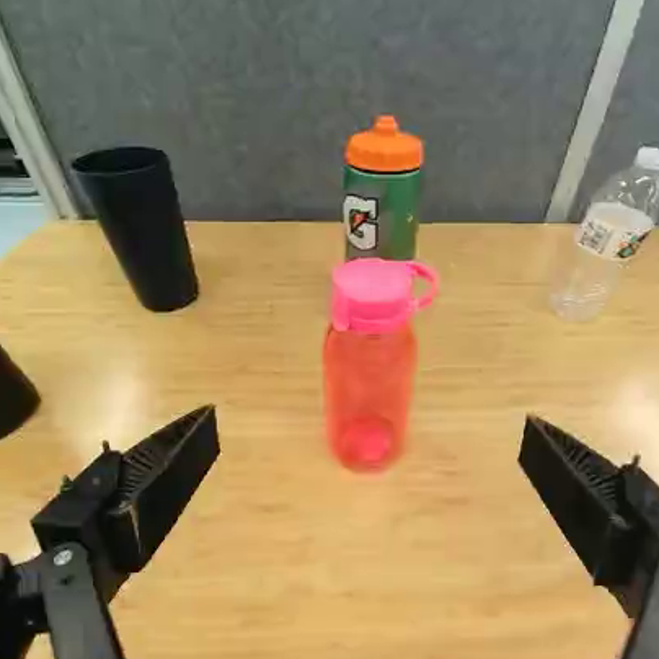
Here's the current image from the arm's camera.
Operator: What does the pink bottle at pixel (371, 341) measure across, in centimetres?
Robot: Approx. 5.9 centimetres
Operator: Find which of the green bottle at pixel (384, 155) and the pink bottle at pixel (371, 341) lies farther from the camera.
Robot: The green bottle
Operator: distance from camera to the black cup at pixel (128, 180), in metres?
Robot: Approx. 0.362 metres
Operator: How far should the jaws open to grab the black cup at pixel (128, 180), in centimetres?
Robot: Approx. 8.0 centimetres
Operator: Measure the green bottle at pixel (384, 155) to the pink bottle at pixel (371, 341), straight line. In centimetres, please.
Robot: Approx. 17.6 centimetres
